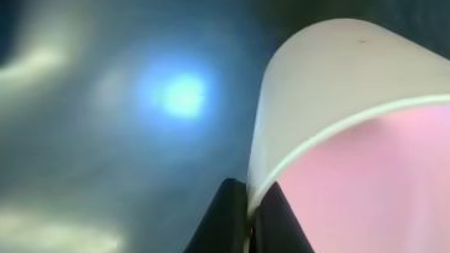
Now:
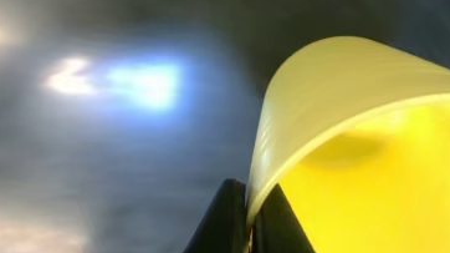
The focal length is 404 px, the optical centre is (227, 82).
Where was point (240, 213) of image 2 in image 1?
on the gripper
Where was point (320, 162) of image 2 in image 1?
hidden
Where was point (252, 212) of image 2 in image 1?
on the gripper
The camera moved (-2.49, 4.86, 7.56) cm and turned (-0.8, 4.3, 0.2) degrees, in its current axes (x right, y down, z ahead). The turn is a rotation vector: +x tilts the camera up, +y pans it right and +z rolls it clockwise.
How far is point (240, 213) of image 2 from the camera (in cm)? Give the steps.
Same point in image 1: it moves with the camera, so can't triangulate
Depth ~ 8.2 cm
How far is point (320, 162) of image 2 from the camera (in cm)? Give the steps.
Same point in image 1: hidden, so can't triangulate
Depth ~ 16.1 cm
